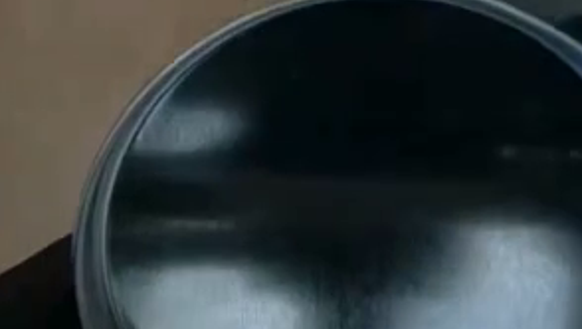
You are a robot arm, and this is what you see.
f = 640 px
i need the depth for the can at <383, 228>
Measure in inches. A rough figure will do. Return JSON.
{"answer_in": 3}
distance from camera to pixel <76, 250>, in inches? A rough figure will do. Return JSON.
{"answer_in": 3}
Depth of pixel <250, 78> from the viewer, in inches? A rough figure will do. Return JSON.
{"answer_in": 3}
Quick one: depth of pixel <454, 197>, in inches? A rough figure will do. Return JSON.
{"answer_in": 3}
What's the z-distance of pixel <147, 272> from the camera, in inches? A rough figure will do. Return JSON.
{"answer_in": 3}
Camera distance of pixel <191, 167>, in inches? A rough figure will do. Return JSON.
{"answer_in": 3}
